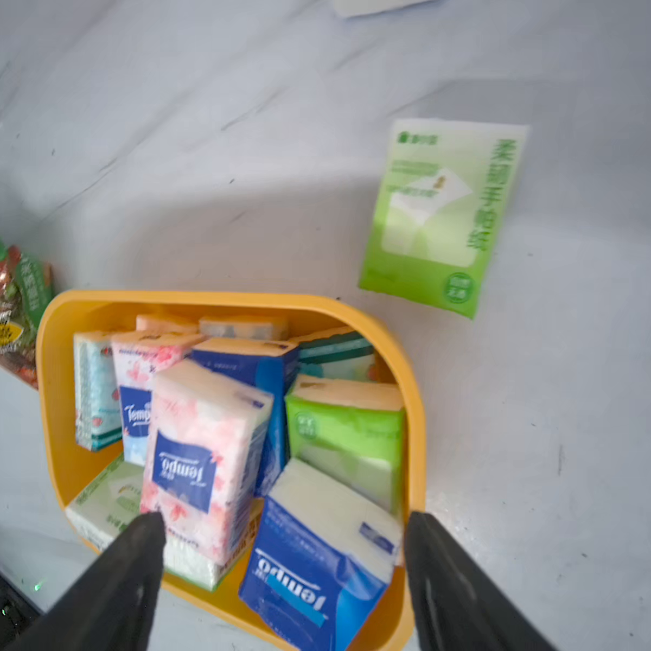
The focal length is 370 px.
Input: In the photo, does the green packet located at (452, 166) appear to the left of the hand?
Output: No
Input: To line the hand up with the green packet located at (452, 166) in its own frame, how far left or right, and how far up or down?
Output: Right 6.8 cm / up 7.5 cm
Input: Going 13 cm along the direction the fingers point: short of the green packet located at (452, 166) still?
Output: No
